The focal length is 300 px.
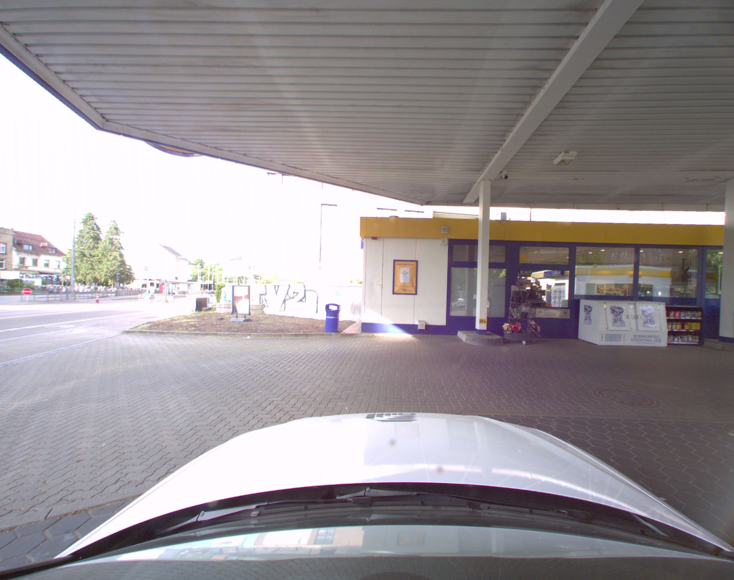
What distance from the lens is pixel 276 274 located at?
3968cm

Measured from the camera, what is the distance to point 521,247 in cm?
953

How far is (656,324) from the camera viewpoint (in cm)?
767

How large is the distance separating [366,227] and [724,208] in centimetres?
1001

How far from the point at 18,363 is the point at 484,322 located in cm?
1114

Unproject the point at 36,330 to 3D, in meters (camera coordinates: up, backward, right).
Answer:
(-1.61, -13.04, -13.13)

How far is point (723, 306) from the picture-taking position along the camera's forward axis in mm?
7765

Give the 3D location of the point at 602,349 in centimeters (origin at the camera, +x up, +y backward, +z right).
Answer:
(-148, -732, 599)

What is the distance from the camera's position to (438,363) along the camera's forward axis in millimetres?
6152

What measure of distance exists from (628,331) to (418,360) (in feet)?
20.1

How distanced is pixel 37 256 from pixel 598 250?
330ft

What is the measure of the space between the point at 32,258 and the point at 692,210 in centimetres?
10248

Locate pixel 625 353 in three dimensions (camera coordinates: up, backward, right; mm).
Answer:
(-1500, -6800, 6151)

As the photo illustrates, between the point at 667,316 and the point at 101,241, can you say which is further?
the point at 101,241

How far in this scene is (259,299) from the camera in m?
19.6

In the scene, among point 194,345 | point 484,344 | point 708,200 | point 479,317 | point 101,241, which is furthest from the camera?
point 101,241

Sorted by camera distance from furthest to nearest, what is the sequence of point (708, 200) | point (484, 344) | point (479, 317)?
point (708, 200) → point (479, 317) → point (484, 344)

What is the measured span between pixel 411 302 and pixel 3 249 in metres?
92.9

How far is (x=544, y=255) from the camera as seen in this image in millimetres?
11425

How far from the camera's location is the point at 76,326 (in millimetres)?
14695

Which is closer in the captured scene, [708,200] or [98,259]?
[708,200]

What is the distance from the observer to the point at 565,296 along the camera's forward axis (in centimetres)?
886

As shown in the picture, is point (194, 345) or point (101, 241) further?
point (101, 241)
